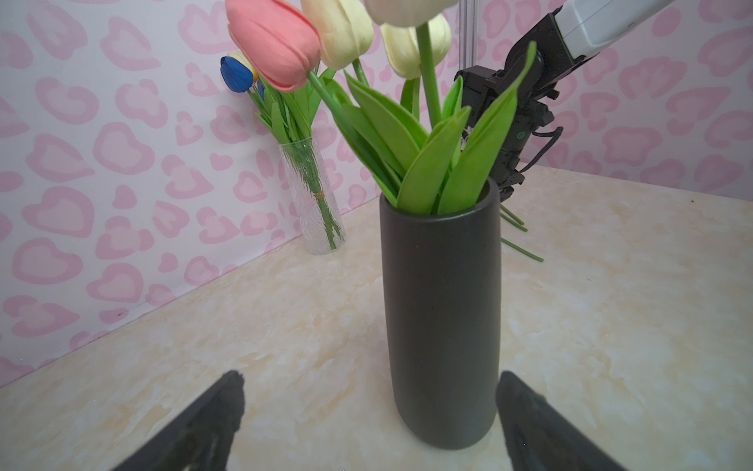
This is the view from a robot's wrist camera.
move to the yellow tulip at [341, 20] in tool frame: left by 0.4 in, then up by 4.7 in, then forward by 4.4 in
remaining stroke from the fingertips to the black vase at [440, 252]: 2.3 in
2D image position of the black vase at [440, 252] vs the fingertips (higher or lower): higher
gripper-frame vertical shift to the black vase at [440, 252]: up by 0.7 in
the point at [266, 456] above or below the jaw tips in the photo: below
